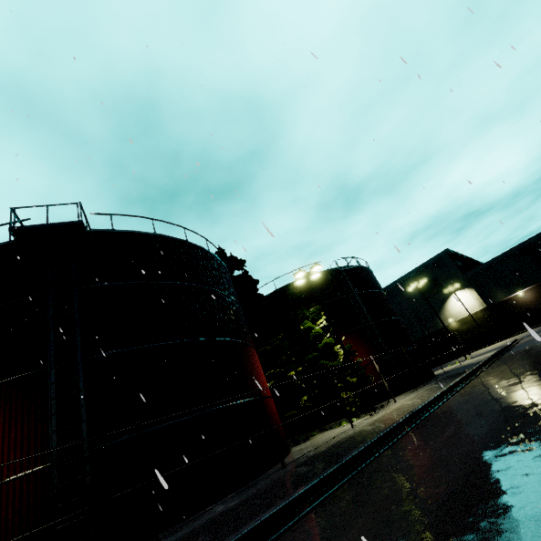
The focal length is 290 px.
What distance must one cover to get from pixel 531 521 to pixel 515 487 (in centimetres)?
89

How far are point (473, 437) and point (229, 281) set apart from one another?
15.6 metres

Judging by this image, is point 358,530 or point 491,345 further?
point 491,345

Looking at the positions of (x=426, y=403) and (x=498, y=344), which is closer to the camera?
(x=426, y=403)

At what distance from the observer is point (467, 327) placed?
4762 centimetres

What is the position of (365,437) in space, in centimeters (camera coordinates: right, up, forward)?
(393, -694, 1217)

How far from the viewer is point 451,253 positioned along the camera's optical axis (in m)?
50.4

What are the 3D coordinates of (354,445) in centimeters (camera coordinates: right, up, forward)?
(327, -686, 1147)

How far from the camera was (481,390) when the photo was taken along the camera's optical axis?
11.8m

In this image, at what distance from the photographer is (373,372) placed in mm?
24174

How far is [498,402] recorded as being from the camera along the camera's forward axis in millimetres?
8598

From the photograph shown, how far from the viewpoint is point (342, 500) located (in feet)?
19.2

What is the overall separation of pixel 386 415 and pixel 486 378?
512cm

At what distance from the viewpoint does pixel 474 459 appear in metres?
5.24

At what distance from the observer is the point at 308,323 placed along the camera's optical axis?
852 inches

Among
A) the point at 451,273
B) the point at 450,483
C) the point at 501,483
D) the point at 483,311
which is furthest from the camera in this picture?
the point at 451,273

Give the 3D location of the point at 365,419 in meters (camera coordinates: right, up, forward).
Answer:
(5.18, -8.15, 16.05)

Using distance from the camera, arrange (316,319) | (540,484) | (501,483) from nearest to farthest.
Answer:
(540,484) → (501,483) → (316,319)

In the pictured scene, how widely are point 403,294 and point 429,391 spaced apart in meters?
39.6

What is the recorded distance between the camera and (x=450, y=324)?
162ft

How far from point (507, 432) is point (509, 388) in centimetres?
531

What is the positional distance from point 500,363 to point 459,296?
35065 mm

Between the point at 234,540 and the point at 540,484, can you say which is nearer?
the point at 540,484
